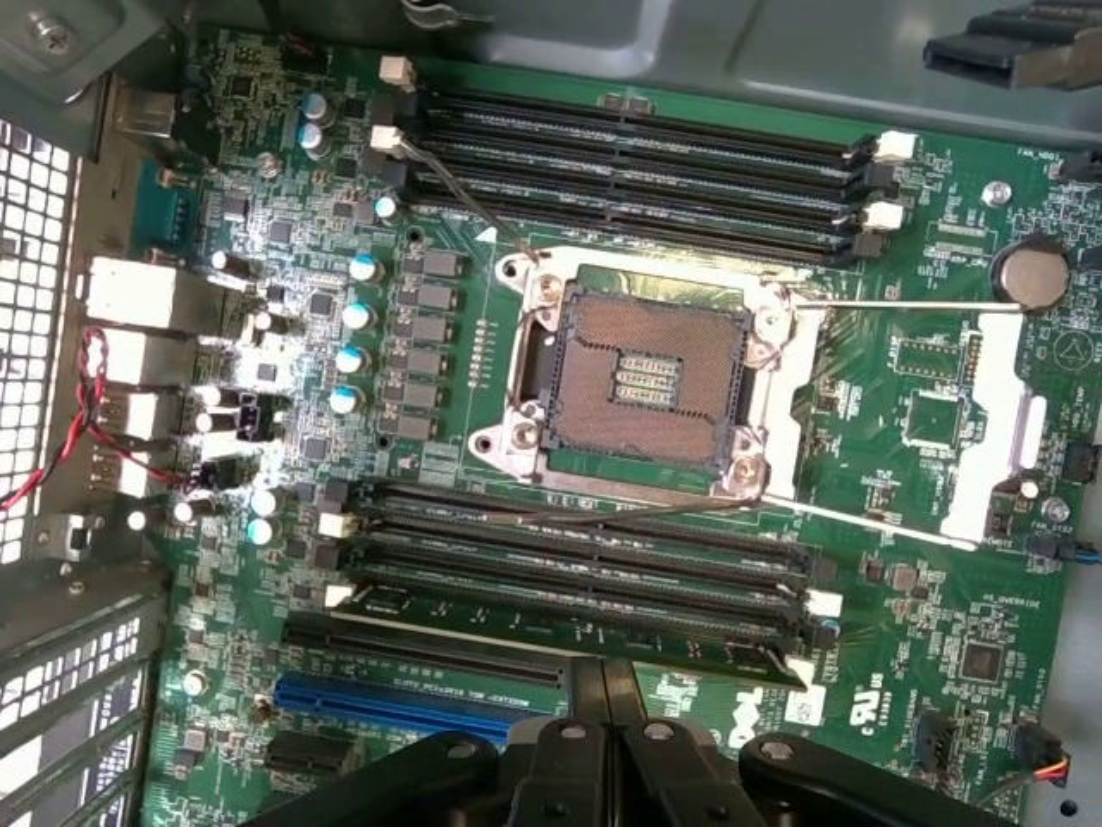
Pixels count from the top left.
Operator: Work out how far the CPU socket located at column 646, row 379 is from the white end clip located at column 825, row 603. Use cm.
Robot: I get 8.6 centimeters.
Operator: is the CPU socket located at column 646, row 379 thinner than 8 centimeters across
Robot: yep
